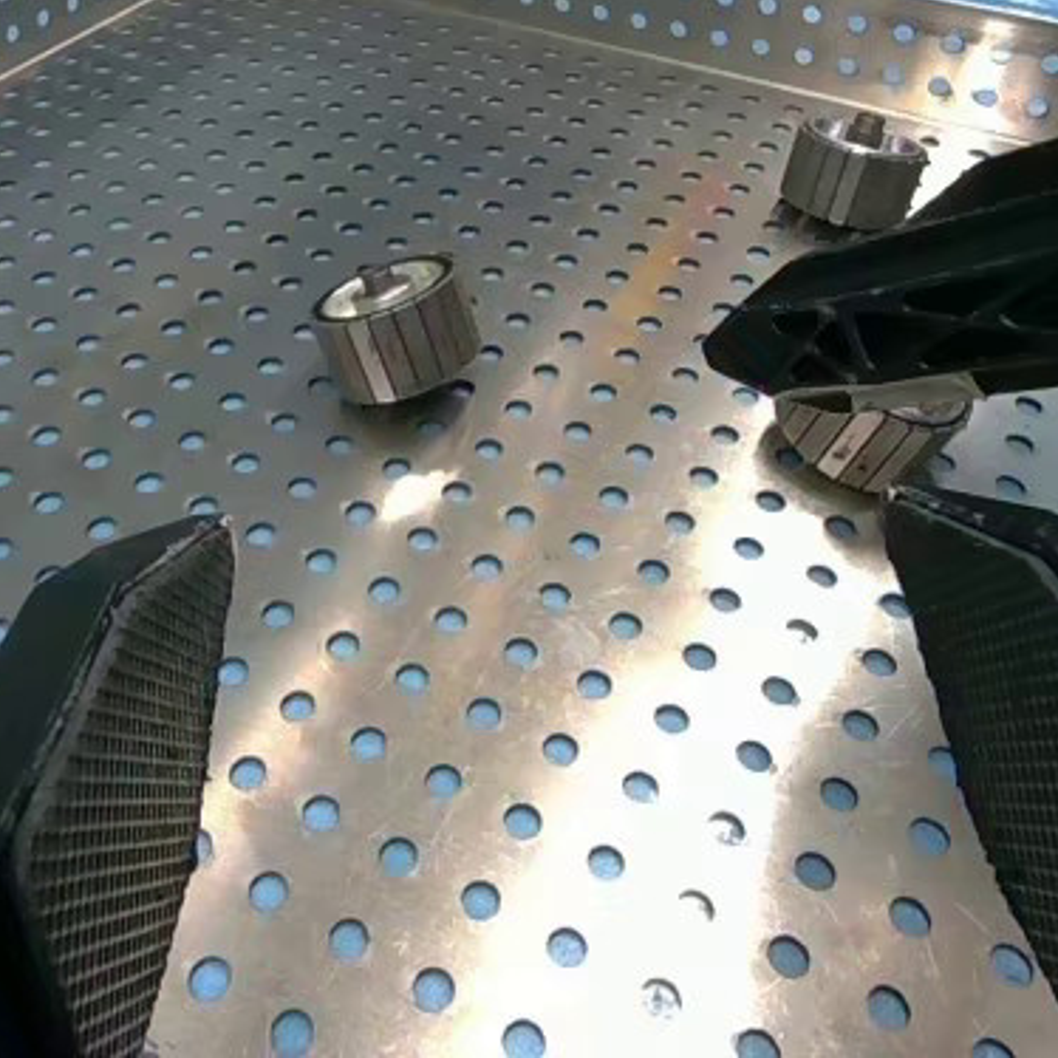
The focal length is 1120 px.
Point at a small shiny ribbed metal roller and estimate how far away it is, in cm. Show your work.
Location: (391, 329)
Edge pixels: (326, 356), (468, 301)
Span in pixels = sqrt((468 - 326)^2 + (356 - 301)^2) = 152 px
True span: about 3.4 cm
Depth = focal length * true span / span in pixels = 1120 * 3.4 / 152 = 25.1 cm
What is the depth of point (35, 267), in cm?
30.8
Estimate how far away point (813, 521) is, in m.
0.235
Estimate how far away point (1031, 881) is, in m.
0.080
